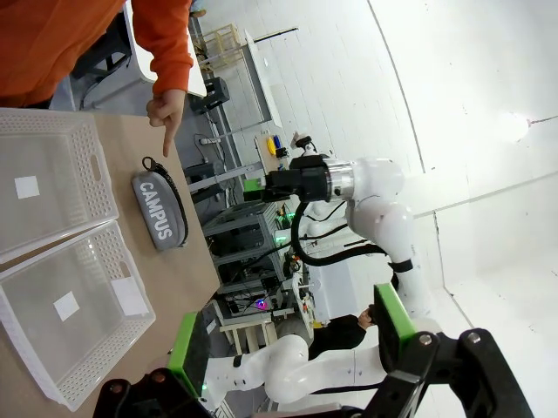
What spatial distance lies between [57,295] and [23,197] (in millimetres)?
174

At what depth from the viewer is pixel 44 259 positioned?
16.50 inches

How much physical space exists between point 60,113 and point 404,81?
431.7cm

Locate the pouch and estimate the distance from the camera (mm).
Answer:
[159,210], 752 mm

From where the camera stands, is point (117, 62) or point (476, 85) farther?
point (476, 85)

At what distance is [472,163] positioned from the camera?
12.783 feet

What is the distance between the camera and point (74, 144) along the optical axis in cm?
52.7

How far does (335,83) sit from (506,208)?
3151 mm

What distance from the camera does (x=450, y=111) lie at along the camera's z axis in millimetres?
3797

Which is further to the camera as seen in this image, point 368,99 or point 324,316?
point 368,99

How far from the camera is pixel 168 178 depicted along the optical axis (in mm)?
744

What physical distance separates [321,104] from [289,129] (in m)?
0.574

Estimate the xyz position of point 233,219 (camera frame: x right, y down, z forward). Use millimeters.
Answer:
(-380, 42, 2603)

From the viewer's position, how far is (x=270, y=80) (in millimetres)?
4181

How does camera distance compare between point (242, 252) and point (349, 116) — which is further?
point (349, 116)

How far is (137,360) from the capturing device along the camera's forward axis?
571 millimetres

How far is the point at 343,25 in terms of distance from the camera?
12.481 ft

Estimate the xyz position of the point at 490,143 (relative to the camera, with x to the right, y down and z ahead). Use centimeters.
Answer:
(302.9, -101.4, 375.2)
